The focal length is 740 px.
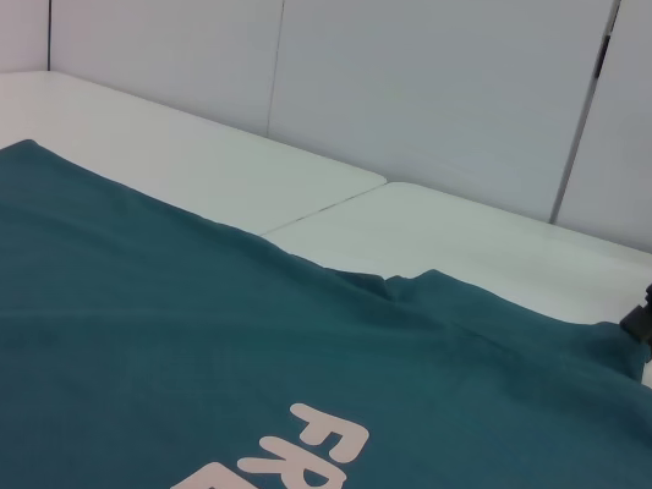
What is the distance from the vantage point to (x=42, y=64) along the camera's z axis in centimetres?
111.7

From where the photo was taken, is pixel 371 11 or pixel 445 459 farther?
pixel 371 11

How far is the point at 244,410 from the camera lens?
0.410 metres

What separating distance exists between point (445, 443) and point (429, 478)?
34mm

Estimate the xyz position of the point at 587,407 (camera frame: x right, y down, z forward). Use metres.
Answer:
(0.161, 0.101, 0.466)

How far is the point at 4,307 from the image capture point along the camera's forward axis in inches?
18.59

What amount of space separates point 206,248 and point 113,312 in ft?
0.437

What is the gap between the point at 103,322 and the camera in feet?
1.559

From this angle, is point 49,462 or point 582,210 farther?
point 582,210

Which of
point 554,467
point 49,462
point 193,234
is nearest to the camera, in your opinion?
point 49,462

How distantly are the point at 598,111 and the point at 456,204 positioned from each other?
0.174 m

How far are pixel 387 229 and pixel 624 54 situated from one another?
29.8 centimetres

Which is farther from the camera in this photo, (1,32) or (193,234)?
(1,32)

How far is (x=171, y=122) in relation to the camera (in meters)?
0.972

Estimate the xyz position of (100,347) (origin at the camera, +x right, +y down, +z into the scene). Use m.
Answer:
(-0.135, 0.062, 0.447)

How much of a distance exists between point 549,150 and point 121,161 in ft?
1.508

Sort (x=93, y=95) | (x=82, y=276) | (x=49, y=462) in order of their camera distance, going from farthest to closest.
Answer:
1. (x=93, y=95)
2. (x=82, y=276)
3. (x=49, y=462)

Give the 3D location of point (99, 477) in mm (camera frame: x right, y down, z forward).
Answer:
(-104, 107, 345)

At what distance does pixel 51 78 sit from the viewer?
1084mm

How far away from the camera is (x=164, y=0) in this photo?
100.9 cm

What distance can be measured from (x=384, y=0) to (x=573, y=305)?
432mm

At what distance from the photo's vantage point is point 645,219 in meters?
0.785

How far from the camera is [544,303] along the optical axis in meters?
0.617
